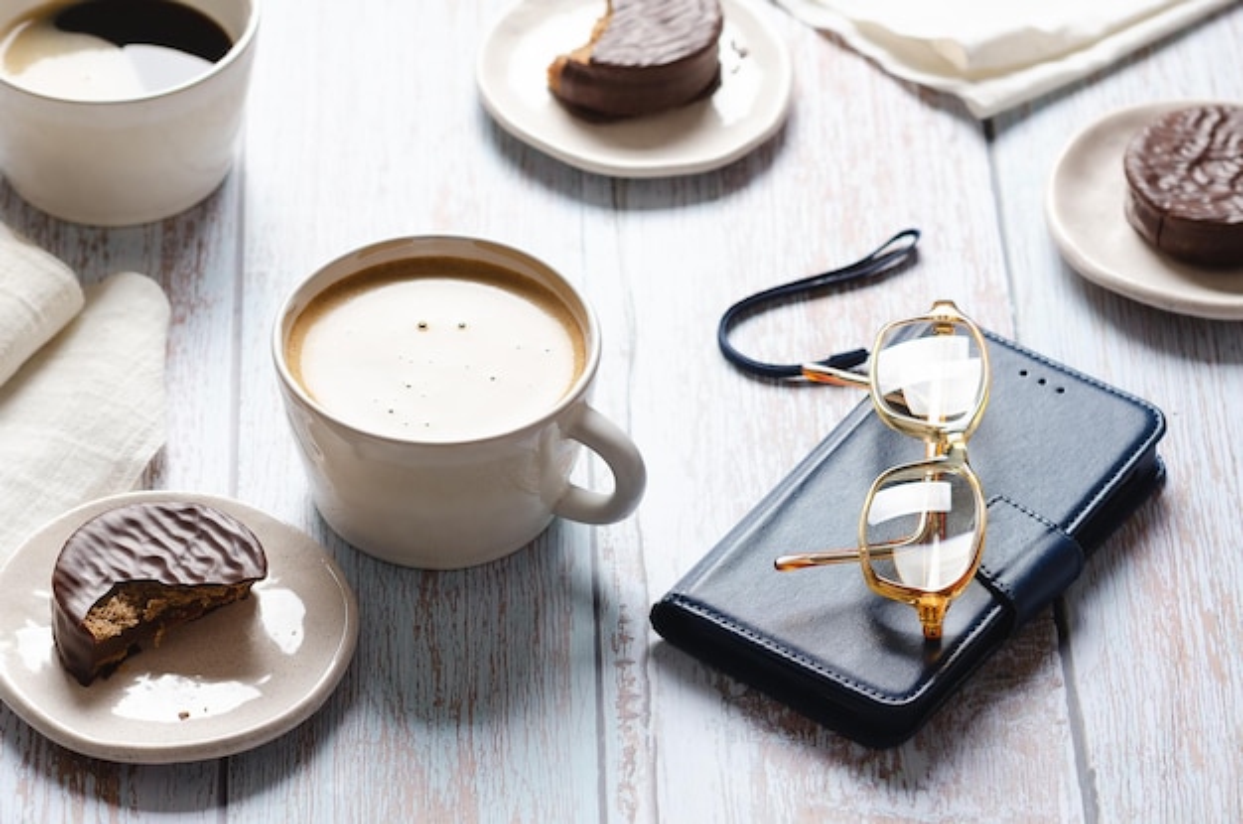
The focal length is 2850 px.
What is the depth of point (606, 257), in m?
0.879
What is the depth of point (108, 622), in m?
0.720
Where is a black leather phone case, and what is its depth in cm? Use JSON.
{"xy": [870, 638], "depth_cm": 74.3}
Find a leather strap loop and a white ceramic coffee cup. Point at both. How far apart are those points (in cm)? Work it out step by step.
Leather strap loop: at (815, 284), depth ≈ 87.0 cm
White ceramic coffee cup: at (459, 471), depth ≈ 73.7 cm
Offset in the image plane ≈ 11.5 cm
Depth offset = 87.0 - 73.7 = 13.3 cm
Total distance = √(offset in the image plane² + depth offset²) = √(11.5² + 13.3²) = 17.6 cm
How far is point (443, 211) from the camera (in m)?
0.895
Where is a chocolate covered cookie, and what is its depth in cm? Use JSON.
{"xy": [145, 578], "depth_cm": 72.3}
